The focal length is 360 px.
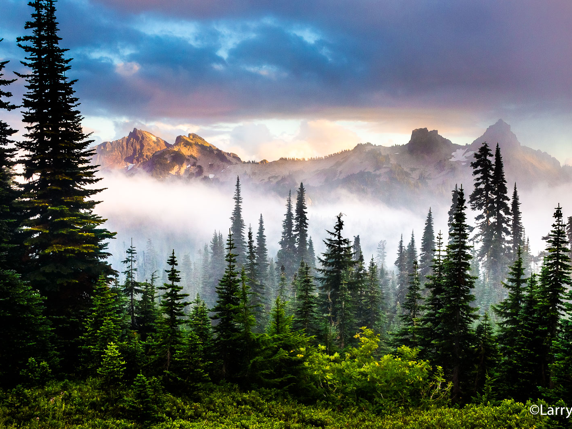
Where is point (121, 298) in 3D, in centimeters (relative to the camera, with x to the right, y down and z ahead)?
(-1125, 584, 2584)

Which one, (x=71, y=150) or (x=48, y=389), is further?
(x=71, y=150)

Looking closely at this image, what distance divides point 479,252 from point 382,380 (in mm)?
43474

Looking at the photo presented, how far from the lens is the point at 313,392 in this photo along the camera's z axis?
20.0m

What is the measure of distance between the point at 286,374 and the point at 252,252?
39.5 metres

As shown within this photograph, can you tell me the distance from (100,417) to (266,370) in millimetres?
8060

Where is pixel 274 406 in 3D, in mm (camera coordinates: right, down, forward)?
(-494, 9403, 17618)

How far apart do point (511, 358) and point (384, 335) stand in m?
23.2

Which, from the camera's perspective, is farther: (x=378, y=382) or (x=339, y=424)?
(x=378, y=382)

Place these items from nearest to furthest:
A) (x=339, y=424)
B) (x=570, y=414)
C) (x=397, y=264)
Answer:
(x=570, y=414) → (x=339, y=424) → (x=397, y=264)

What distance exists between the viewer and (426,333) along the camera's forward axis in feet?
79.3

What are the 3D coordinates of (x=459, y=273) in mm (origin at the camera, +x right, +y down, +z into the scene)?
(11065, 3746, 21803)

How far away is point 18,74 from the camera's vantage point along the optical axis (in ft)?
84.9

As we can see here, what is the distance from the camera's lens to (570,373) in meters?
14.1

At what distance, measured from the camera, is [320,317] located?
1377 inches

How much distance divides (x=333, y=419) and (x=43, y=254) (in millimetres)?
20625

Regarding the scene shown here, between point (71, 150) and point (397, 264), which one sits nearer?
point (71, 150)

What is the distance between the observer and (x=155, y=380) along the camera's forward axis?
52.3ft

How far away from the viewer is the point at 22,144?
25.3 meters

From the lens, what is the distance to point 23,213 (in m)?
26.9

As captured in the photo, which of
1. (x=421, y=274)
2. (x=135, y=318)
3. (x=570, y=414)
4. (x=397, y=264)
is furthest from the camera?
(x=397, y=264)

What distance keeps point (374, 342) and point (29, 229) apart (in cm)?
2252

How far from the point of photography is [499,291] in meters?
49.0
